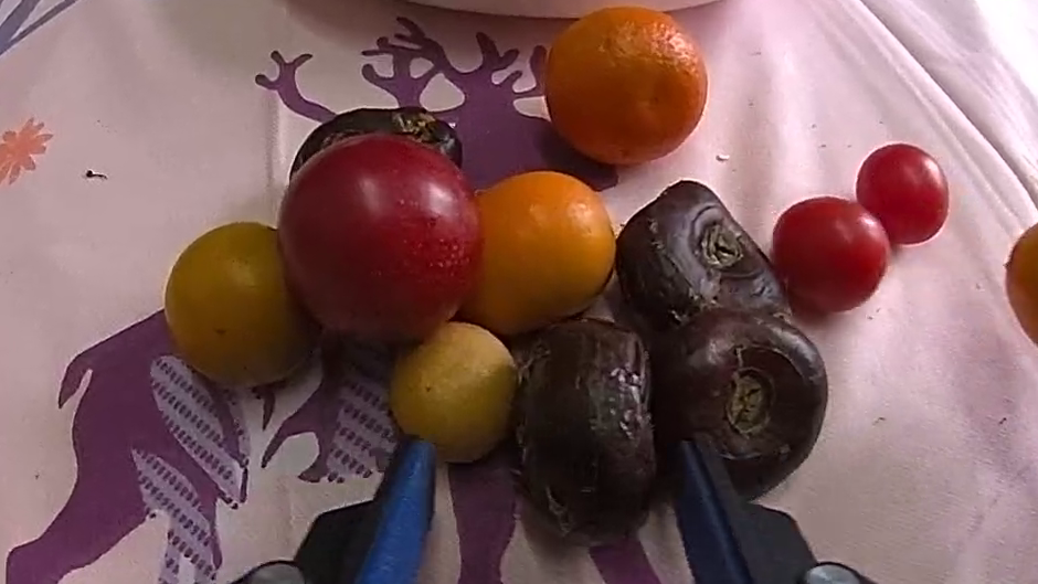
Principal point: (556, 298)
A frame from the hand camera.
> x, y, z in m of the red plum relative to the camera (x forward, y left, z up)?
0.117, 0.030, 0.009
